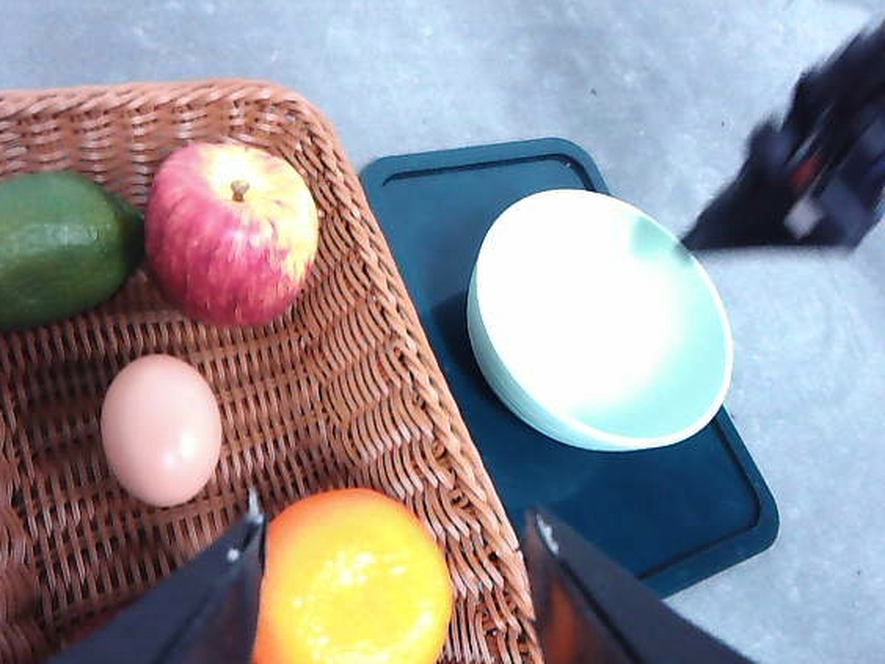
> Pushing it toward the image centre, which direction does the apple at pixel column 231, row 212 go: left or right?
right
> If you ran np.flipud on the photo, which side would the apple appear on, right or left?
left
